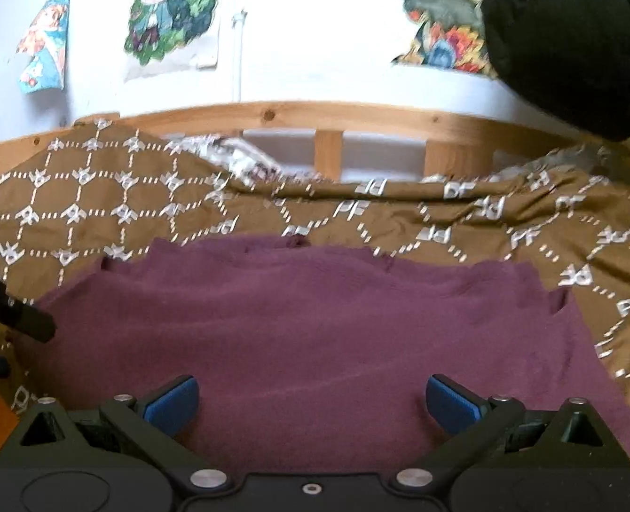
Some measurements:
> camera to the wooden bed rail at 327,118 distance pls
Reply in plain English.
It's about 57.7 centimeters away.
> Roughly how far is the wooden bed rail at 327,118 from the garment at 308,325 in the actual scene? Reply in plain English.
44.3 centimeters or so.
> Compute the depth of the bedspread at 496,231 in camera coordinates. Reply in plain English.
The depth is 34.8 centimeters.
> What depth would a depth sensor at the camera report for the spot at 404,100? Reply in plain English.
It's about 59.5 centimeters away.
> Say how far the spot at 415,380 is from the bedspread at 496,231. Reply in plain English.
My estimate is 23.5 centimeters.
